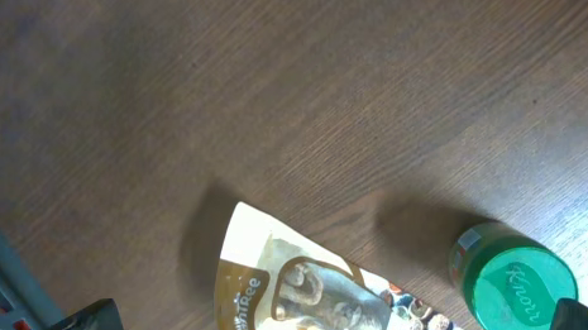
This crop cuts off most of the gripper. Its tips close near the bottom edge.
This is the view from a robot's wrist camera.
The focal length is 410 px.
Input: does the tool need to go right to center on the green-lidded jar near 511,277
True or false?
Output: True.
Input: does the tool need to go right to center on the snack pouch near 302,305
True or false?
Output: False.
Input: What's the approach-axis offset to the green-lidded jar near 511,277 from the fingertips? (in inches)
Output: About 5.2 in.
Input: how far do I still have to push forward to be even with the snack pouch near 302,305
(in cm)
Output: Looks like 17.1 cm.
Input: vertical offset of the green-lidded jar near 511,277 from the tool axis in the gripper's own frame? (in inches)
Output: Move 3.7 in down.
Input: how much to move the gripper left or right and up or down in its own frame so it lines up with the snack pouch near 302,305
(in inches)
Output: The gripper should go 1.2 in left and 6.0 in down.
